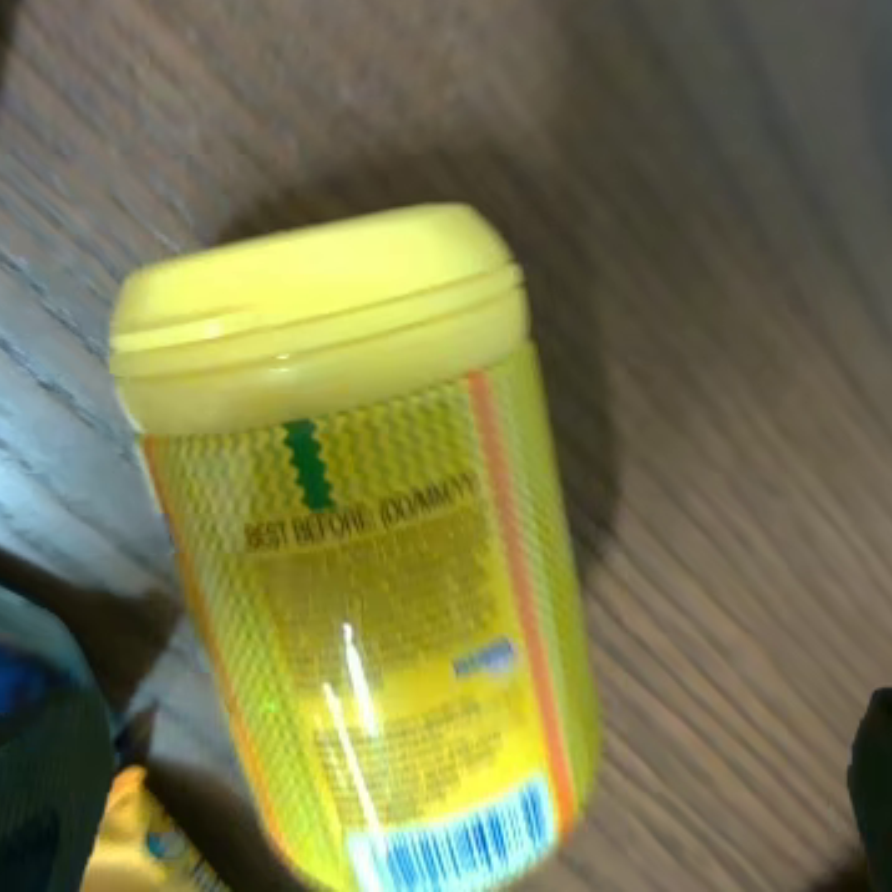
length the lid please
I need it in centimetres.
4.9 centimeters

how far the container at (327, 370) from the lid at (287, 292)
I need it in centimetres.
1.0 centimeters

